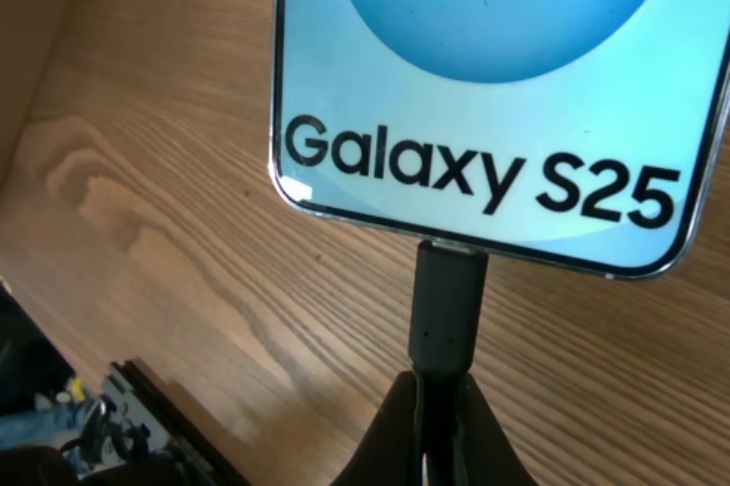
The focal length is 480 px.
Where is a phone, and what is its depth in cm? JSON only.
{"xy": [506, 79], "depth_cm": 7.1}
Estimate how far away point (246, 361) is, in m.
0.394
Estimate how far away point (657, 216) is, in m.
0.068
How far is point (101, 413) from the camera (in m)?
0.434
